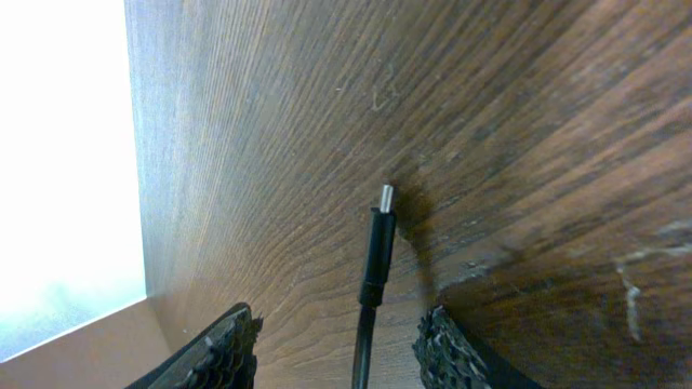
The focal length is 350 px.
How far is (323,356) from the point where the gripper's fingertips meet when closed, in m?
0.089

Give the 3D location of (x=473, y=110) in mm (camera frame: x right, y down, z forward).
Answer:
(28, -18, 76)

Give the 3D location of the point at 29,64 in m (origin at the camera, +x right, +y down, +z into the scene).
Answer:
(-0.219, -0.091, 0.243)

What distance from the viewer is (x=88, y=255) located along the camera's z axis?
518 millimetres

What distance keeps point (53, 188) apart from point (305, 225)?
0.359m

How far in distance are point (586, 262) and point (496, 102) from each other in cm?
3.6

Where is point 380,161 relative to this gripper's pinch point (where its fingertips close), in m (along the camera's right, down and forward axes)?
(0.011, -0.044, 0.007)

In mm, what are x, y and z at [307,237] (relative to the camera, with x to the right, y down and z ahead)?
(-15, 18, 147)

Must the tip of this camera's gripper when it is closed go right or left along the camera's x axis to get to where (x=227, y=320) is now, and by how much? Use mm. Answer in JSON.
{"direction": "left", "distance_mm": 27}

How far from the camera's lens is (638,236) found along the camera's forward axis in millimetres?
60

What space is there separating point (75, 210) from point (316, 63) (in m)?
0.433

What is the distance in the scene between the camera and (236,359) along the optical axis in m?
0.081

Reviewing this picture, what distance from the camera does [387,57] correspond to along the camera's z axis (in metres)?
0.088

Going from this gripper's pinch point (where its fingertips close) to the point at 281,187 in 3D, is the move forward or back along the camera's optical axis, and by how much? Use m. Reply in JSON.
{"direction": "forward", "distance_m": 0.056}

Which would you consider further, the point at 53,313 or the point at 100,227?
the point at 53,313

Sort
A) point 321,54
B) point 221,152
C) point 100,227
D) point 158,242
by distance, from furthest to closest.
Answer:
point 100,227 → point 158,242 → point 221,152 → point 321,54

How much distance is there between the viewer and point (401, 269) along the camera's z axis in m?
0.109

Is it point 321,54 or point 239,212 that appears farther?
point 239,212

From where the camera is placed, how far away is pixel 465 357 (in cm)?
6.7

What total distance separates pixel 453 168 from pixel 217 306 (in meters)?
0.274

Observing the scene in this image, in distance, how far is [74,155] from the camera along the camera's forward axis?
337 mm

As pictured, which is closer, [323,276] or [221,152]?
[323,276]

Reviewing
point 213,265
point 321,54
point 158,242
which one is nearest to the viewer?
point 321,54

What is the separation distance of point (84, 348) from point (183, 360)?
0.913m

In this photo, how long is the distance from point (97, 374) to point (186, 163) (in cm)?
75.3

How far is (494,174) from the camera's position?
77 millimetres

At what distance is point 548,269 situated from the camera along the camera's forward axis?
0.242 feet
